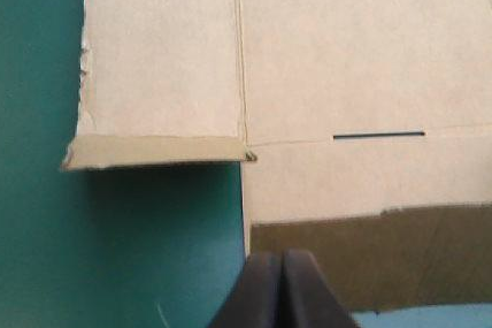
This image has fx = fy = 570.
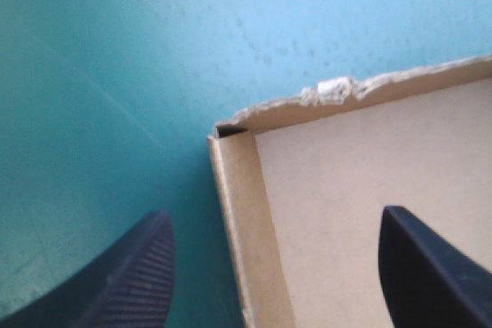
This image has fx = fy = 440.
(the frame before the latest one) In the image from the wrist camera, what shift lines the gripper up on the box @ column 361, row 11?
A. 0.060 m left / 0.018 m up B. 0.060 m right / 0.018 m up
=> B
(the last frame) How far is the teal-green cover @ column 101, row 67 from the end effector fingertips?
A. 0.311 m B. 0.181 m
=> B
